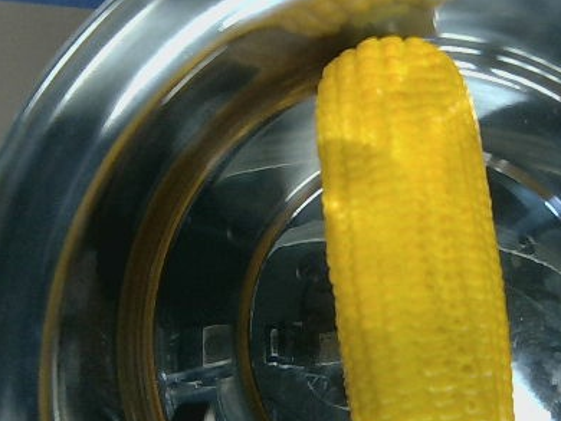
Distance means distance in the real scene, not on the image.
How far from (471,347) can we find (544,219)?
0.08m

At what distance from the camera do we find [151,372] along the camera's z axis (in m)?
0.22

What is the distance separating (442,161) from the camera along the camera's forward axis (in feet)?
0.59

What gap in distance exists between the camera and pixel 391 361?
184 mm

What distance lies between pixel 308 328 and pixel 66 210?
0.372ft

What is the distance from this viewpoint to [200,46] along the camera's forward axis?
0.531ft

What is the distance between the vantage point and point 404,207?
0.18 m

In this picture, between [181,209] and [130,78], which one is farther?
[181,209]

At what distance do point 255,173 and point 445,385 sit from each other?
96mm

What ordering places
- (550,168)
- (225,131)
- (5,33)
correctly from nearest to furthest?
1. (225,131)
2. (550,168)
3. (5,33)

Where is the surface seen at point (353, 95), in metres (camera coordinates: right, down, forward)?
(0.021, -0.033, 0.186)

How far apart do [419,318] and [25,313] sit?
99mm

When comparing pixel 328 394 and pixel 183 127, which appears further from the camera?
pixel 328 394

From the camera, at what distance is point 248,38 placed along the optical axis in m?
0.17

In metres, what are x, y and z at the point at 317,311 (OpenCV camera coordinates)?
(0.014, 0.037, 0.246)

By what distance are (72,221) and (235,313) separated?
0.304 feet

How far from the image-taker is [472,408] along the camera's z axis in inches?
7.12

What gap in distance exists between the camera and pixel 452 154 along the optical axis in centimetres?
18.1

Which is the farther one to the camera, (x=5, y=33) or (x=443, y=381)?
(x=5, y=33)

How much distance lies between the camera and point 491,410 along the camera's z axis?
0.593ft

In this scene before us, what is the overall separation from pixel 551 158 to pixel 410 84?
3.15 inches

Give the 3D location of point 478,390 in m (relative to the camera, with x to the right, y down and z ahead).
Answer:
(0.054, 0.049, 0.181)

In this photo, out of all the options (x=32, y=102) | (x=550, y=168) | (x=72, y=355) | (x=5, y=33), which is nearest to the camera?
(x=32, y=102)
